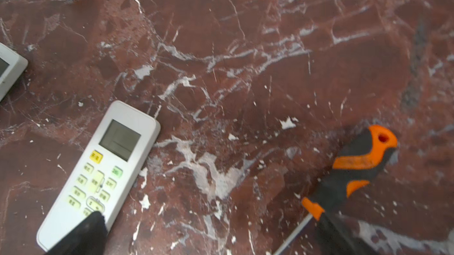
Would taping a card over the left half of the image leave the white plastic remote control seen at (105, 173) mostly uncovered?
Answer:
no
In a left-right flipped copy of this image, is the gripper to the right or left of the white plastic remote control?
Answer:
left
